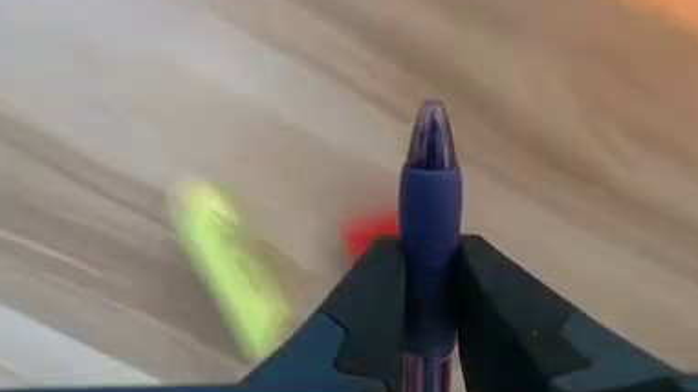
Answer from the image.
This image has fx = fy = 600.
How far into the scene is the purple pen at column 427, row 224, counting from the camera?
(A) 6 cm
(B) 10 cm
B
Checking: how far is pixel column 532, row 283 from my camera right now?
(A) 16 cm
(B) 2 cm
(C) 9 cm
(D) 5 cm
C
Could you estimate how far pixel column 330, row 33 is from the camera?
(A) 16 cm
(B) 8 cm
A
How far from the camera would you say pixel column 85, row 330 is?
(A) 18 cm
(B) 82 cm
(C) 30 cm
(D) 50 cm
A
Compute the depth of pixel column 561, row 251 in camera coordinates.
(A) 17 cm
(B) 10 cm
A
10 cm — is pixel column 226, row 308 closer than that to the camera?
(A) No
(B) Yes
A
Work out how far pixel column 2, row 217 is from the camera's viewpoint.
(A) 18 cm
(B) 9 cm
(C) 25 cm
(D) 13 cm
A
